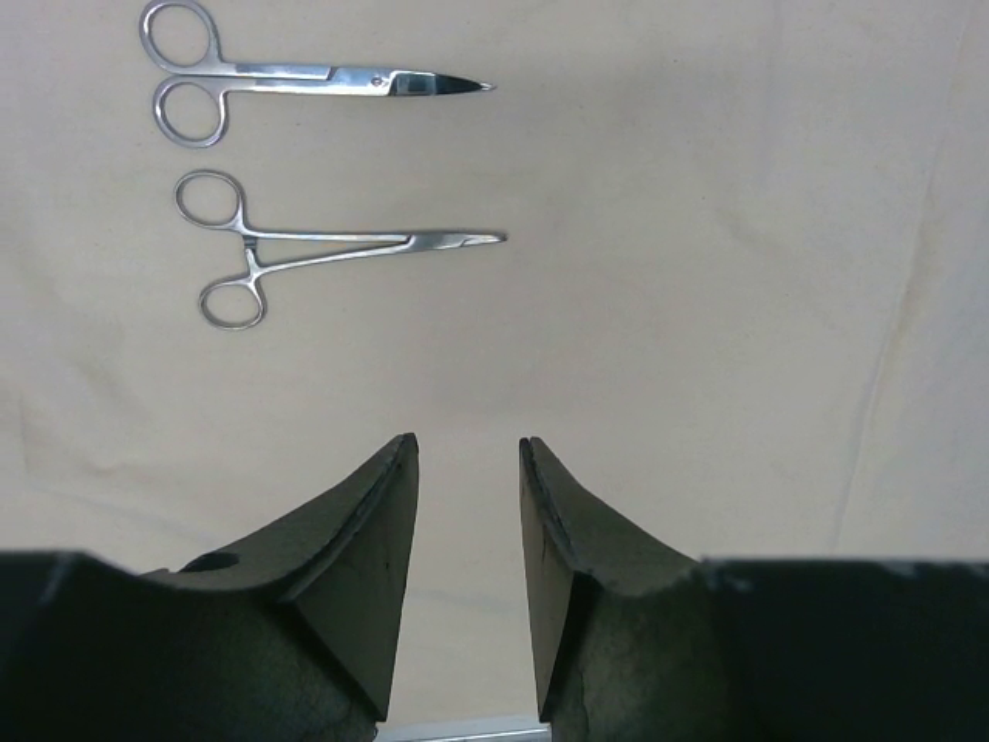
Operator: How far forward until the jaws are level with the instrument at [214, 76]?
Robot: around 16.0 cm
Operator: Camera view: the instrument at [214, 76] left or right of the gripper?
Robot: left
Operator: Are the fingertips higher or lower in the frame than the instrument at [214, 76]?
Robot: lower
